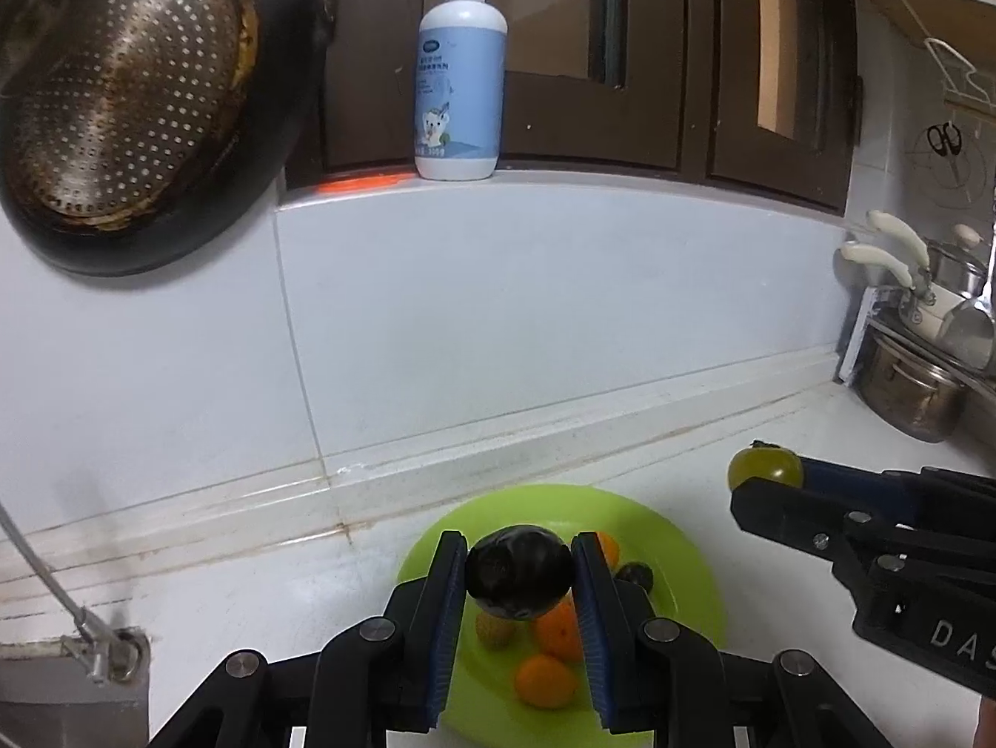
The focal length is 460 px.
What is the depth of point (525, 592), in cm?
10.4
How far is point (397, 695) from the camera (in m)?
0.065
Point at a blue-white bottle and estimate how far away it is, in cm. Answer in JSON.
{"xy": [439, 124], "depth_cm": 24.2}
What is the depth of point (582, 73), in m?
0.317
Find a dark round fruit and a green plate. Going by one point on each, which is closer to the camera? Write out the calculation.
Dark round fruit: pixel (517, 569), depth: about 10.4 cm
Green plate: pixel (484, 710), depth: about 21.8 cm
Depths: 10.4 < 21.8
Closer: dark round fruit
